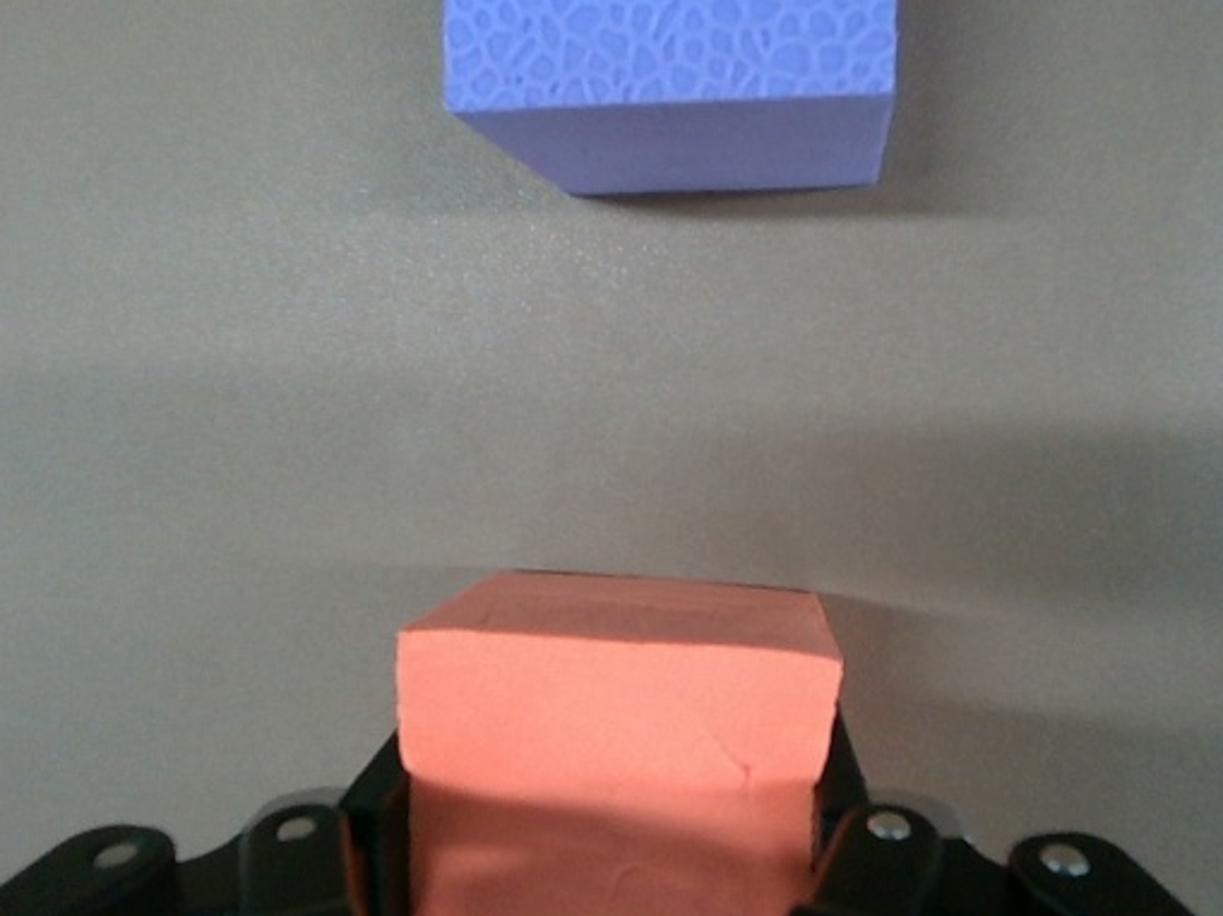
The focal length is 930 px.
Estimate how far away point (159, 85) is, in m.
0.197
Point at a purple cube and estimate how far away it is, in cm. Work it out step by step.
Position in the image: (671, 1)
Edge pixels: (445, 14), (895, 14)
Apparent size = 895 - 445 = 450 px
True size ≈ 5.9 cm
Depth = focal length × true size / apparent size = 930 × 5.9 / 450 = 12.2 cm
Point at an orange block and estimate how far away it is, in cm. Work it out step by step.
Position in the image: (613, 741)
Edge pixels: (413, 779), (811, 791)
Apparent size = √((811 - 413)² + (791 - 779)²) = 398 px
True size ≈ 5.6 cm
Depth = focal length × true size / apparent size = 930 × 5.6 / 398 = 13.1 cm
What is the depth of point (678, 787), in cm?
12.9
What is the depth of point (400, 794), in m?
0.127
